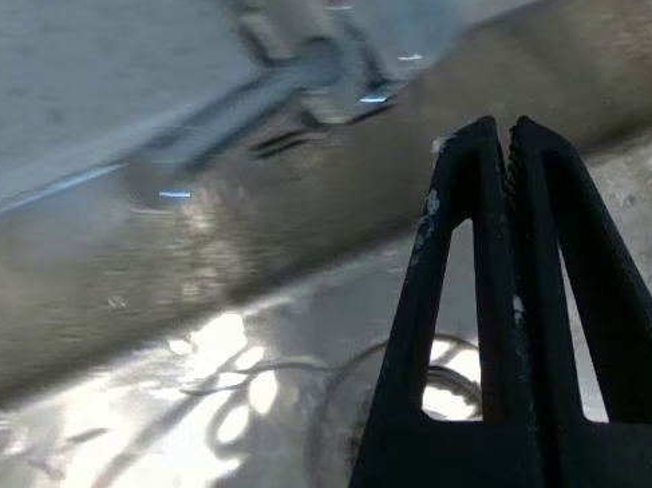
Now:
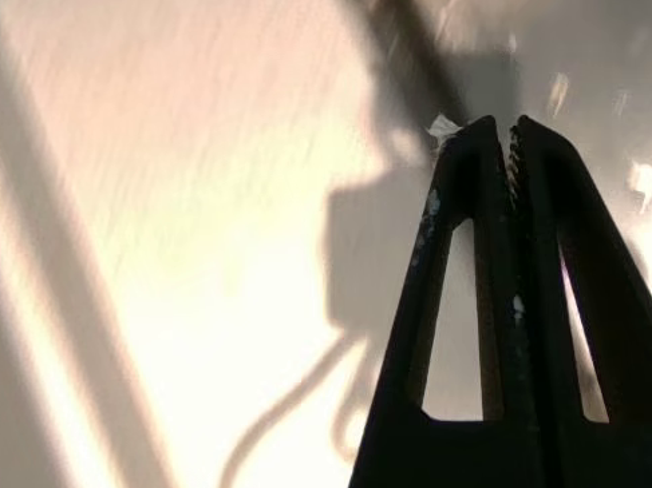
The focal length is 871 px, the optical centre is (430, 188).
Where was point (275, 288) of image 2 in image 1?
out of view
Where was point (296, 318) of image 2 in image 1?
out of view
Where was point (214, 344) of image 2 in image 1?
out of view
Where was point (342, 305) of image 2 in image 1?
out of view
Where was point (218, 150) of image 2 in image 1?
out of view
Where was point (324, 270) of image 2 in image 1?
out of view
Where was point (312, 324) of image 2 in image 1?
out of view
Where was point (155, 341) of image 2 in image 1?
out of view
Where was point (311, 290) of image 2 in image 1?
out of view
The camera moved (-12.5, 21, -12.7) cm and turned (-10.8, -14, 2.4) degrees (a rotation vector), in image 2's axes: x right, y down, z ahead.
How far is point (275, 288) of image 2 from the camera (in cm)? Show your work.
Same point in image 1: out of view, so can't triangulate
Estimated depth: about 38.3 cm
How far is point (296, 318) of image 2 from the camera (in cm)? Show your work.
Same point in image 1: out of view, so can't triangulate
Estimated depth: about 38.0 cm
